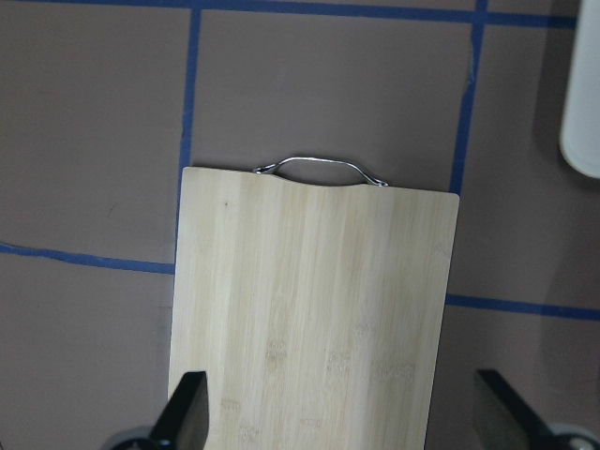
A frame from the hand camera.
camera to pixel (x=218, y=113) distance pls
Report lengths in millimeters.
380 mm
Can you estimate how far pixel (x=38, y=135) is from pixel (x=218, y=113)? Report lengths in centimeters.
17.4 cm
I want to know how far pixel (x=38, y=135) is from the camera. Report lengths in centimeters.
40.2 cm
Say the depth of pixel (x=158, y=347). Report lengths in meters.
0.417 m
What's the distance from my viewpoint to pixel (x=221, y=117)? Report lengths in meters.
0.380 m
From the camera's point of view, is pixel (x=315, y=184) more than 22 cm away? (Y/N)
Y
